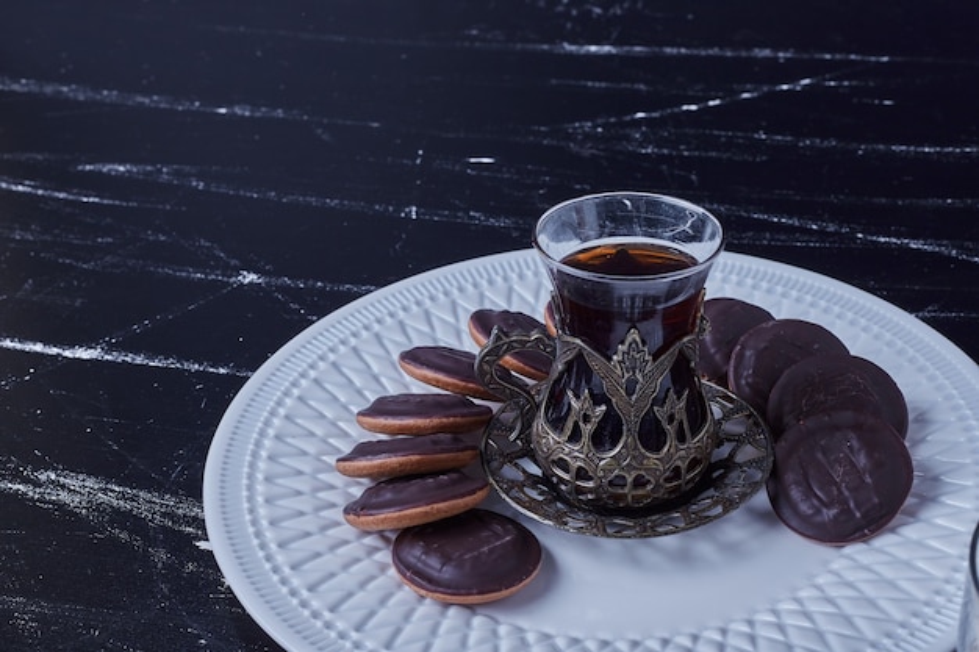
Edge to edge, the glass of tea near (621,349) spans 6.3 centimetres.
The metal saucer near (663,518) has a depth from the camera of 62.3 centimetres.
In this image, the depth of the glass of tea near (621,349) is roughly 61.1 centimetres.
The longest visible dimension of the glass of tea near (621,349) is 9.8 centimetres.
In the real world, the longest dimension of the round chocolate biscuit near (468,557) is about 4.5 centimetres.
